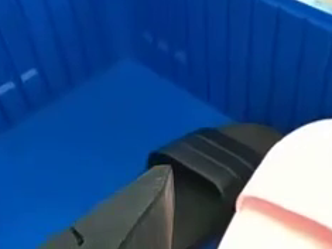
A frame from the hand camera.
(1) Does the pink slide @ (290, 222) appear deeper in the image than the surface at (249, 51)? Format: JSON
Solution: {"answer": false}
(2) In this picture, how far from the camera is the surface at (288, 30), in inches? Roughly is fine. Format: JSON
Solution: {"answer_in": 17}
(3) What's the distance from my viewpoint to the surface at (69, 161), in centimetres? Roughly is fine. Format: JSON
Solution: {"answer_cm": 57}
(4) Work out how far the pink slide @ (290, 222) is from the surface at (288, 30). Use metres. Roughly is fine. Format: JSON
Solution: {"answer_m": 0.19}
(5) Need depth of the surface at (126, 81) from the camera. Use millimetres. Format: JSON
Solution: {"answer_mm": 667}
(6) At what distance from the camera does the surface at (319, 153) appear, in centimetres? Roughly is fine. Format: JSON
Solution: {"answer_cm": 39}
